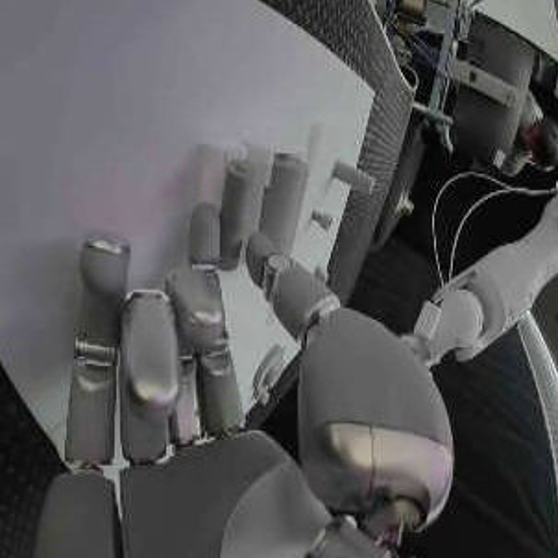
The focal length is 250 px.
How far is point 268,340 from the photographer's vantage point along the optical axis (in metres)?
0.31

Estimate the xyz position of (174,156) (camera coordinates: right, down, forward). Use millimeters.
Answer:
(-48, -47, 105)

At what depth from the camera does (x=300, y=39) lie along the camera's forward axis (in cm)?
14.3

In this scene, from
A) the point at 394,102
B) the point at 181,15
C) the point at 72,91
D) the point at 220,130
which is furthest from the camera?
the point at 394,102

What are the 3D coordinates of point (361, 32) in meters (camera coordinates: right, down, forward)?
(0.096, -0.212, 0.216)

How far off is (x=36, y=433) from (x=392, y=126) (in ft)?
2.07

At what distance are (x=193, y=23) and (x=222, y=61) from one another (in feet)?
0.07

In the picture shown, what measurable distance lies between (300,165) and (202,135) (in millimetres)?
61

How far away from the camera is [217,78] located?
0.11 metres

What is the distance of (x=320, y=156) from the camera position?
0.23 meters

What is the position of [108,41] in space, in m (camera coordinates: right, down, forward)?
(-0.058, -0.070, 0.060)

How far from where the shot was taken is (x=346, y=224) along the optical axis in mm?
424

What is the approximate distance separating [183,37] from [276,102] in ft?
0.25

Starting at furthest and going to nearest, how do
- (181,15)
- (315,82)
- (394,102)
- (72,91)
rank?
(394,102)
(315,82)
(181,15)
(72,91)

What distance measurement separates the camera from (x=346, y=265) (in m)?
0.55

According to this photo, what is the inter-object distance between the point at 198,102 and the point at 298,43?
0.295 feet

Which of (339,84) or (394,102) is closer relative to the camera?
(339,84)

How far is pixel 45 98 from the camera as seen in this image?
50 mm

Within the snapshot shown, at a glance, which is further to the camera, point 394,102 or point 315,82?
point 394,102

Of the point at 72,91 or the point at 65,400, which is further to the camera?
the point at 65,400

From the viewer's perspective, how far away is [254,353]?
28.5 centimetres

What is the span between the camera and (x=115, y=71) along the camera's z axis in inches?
2.64

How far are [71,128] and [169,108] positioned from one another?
0.140 feet
